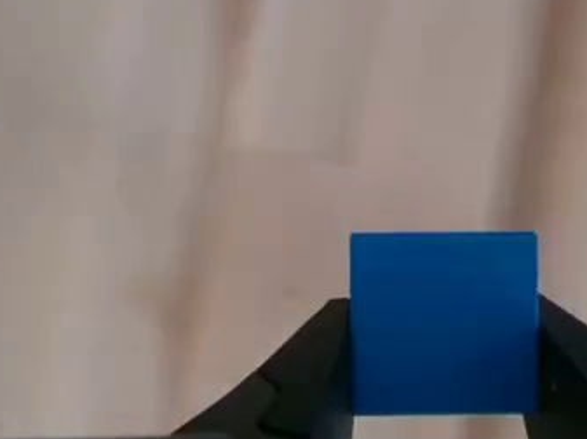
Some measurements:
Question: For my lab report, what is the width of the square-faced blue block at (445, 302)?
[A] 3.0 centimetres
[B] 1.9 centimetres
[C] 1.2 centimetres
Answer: [A] 3.0 centimetres

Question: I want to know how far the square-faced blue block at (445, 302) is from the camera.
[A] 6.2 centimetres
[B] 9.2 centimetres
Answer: [B] 9.2 centimetres

